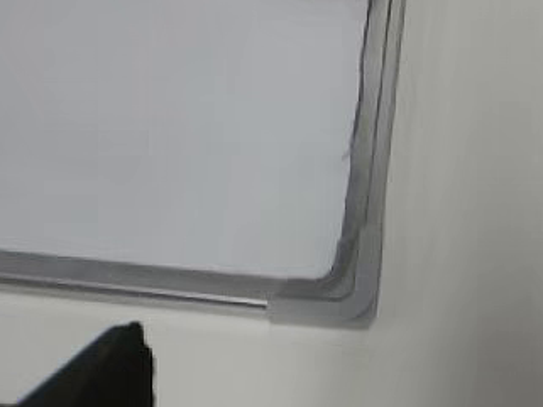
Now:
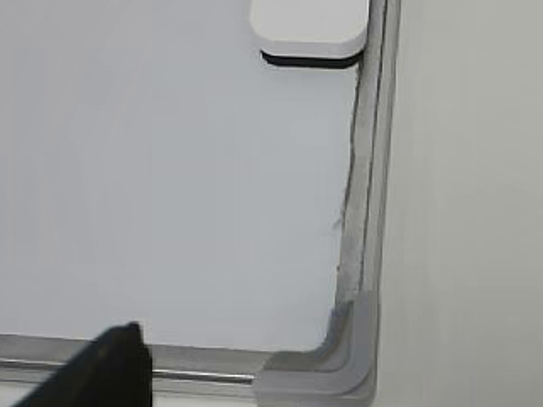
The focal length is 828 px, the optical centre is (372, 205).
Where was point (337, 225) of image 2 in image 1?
[345, 157]
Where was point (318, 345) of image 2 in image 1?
[326, 273]
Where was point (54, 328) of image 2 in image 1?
[87, 247]
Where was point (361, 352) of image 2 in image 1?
[363, 282]
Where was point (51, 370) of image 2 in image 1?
[87, 287]
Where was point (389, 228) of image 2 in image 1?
[393, 159]
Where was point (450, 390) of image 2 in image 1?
[441, 317]
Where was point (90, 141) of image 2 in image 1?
[110, 59]
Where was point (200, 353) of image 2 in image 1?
[220, 277]
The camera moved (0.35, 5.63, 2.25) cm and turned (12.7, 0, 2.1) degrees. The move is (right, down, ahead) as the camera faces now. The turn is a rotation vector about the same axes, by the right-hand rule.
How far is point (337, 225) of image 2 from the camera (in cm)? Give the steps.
Same point in image 1: (345, 157)
Lens distortion: small
Corrected for the turn = (345, 157) rotated by (-12.7, 0, -2.1) degrees = (346, 343)
Shift in y = 343 − 225 = 118 px
Pixels from centre = 343 − 205 = 138 px
Depth = (focal length × move down − pixels from centre × move ahead) / shift = (828 × 5.63 − 138 × 2.25) / 118 = (4661.64 − 310.5) / 118 = 4351.14 / 118 = 36.9 cm
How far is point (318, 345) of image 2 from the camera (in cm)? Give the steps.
Same point in image 1: (326, 273)
Lens distortion: small
Corrected for the turn = (326, 273) rotated by (-12.7, 0, -2.1) degrees = (330, 466)
Shift in y = 466 − 345 = 121 px
Pixels from centre = 466 − 205 = 261 px
Depth = (focal length × move down − pixels from centre × move ahead) / shift = (828 × 5.63 − 261 × 2.25) / 121 = (4661.64 − 587.25) / 121 = 4074.39 / 121 = 33.7 cm
